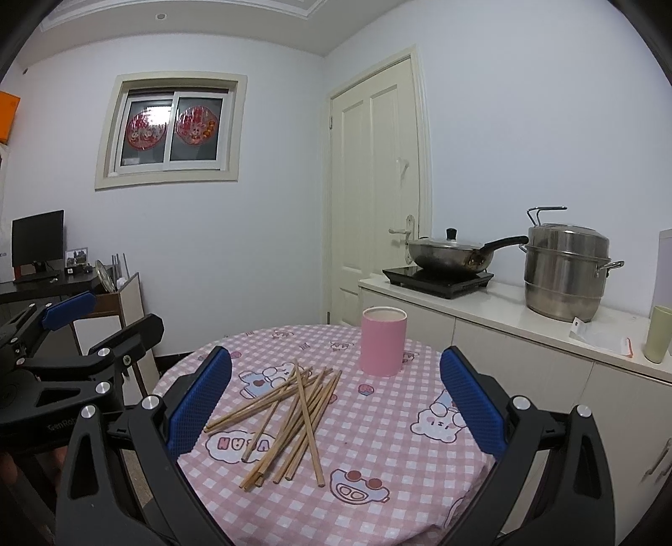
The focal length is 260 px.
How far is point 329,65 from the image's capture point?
1691 millimetres

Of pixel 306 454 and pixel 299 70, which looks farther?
pixel 299 70

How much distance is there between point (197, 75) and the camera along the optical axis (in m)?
1.225

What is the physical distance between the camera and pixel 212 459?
0.221 meters

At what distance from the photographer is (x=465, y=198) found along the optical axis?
999 mm

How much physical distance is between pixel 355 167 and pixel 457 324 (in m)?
1.319

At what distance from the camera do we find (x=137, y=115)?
115.8 cm

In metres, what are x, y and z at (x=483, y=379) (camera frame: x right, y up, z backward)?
(0.058, -0.041, -0.084)

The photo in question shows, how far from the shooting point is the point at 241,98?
4.790ft

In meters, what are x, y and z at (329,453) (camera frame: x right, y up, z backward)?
(-0.006, -0.211, -0.254)

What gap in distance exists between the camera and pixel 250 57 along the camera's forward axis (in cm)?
140.4

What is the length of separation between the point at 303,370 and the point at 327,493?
0.264m

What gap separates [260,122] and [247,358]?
1702 millimetres

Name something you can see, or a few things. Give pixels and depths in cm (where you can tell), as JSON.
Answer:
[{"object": "closed cream panelled door", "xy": [378, 202], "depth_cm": 145.9}, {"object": "dark desk", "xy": [42, 286]}, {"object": "black monitor", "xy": [38, 237]}, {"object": "pale worktop", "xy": [504, 303], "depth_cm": 63.2}, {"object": "cream-framed sliding window", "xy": [170, 130]}]

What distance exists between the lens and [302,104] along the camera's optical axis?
5.639ft

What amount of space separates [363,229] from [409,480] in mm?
1485

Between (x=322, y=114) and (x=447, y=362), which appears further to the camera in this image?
(x=322, y=114)

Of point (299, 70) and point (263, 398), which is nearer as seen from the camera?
point (263, 398)
